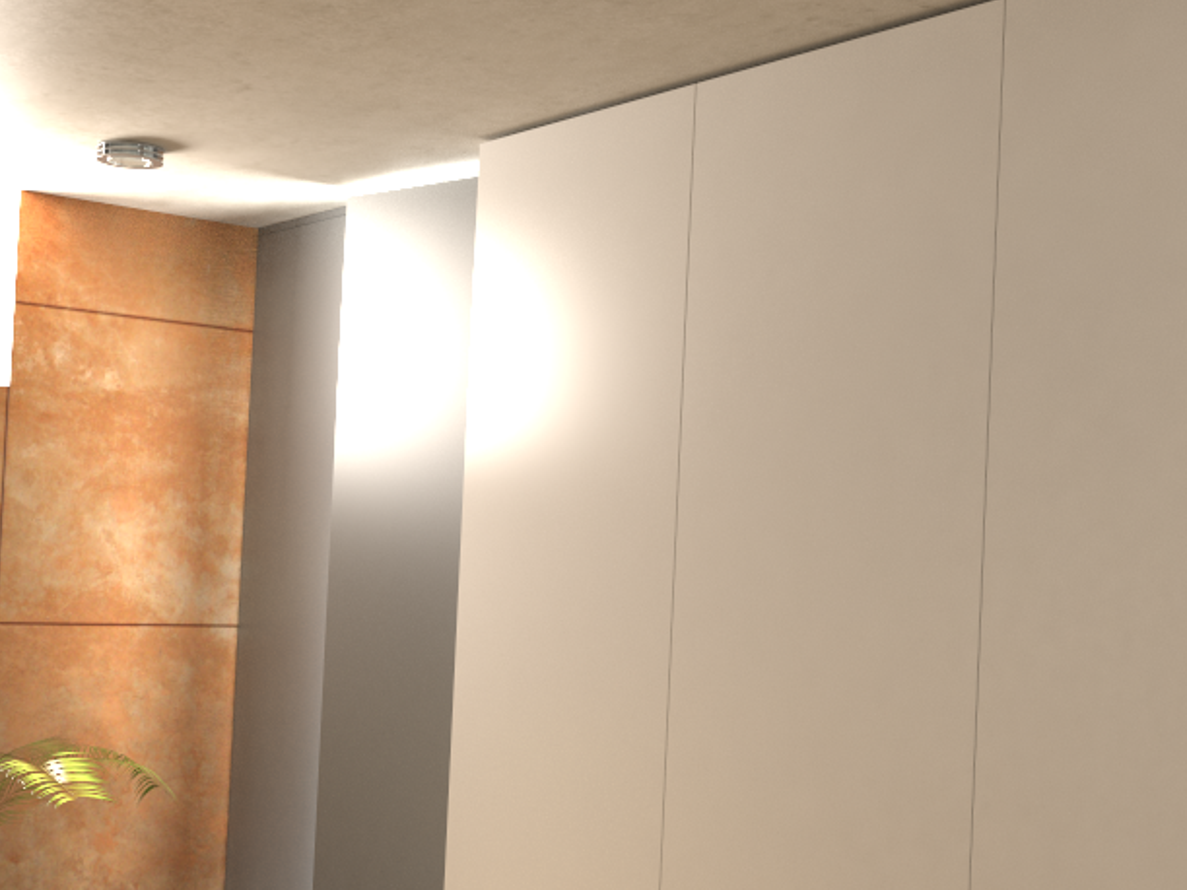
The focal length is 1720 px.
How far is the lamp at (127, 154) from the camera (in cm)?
458.1
